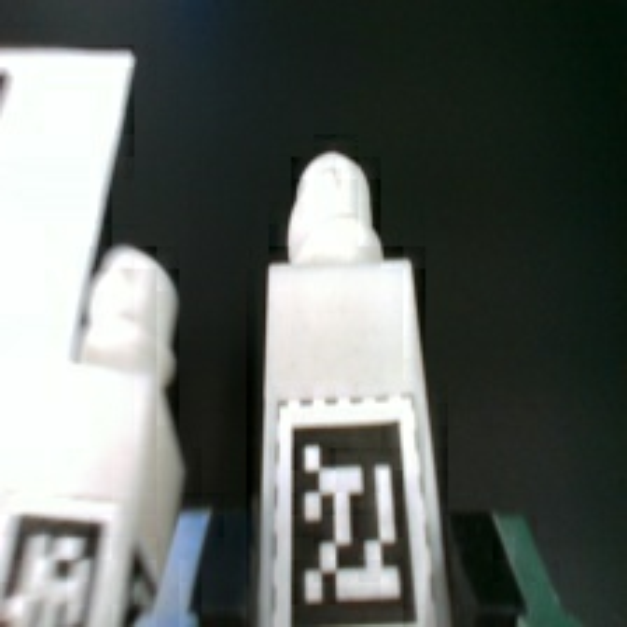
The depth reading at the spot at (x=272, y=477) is 7.9 centimetres.
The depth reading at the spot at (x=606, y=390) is 14.1 centimetres.
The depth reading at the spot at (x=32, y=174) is 16.8 centimetres.
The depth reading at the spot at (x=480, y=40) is 20.4 centimetres.
